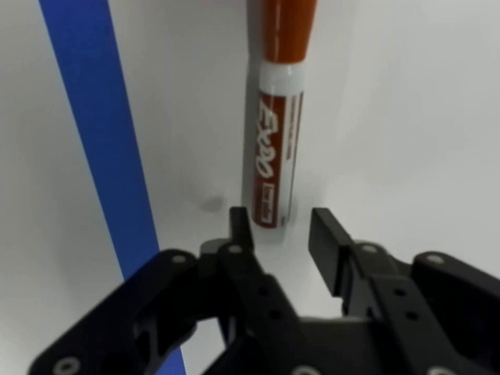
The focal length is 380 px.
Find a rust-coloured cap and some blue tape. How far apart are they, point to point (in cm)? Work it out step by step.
Rust-coloured cap: pixel (286, 19), depth ≈ 13.0 cm
Blue tape: pixel (78, 19), depth ≈ 14.0 cm
Gap across the image ≈ 7.4 cm
Depth gap = 14.0 − 13.0 = 1.0 cm
Straight-line distance = √(gap across the image² + depth gap²) = √(7.4² + 1.0²) = 7.5 cm
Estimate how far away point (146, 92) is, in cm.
15.7
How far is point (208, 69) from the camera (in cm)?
15.2
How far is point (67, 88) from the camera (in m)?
0.15
